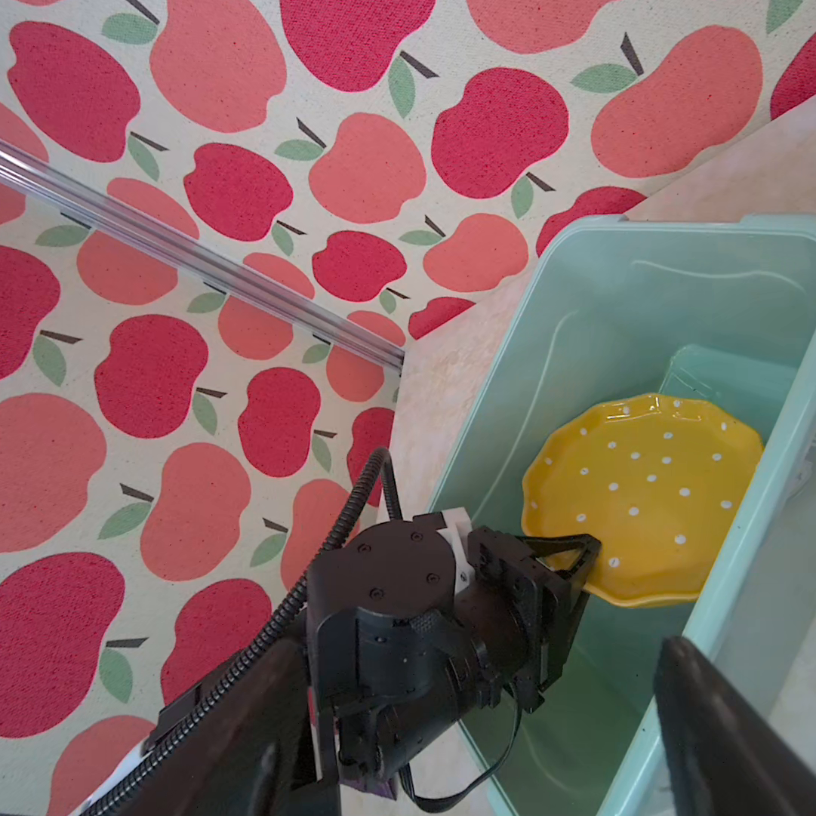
Query: Can you tell if your hand is to the right of the yellow scalloped plate at (638, 475)?
[a] No
[b] Yes
Result: [a] No
Query: From what you can see on screen, is the mint-green plastic bin at (719, 314) up or down from the yellow scalloped plate at (638, 475)?
[a] up
[b] down
Result: [a] up
Query: If the robot moves its gripper to the left, does the gripper head toward the mint-green plastic bin at (719, 314)?
[a] Yes
[b] No
Result: [b] No
Query: Is 6 inches of forward travel enough to carry the fingertips beyond the point where they line up with the yellow scalloped plate at (638, 475)?
[a] Yes
[b] No
Result: [b] No
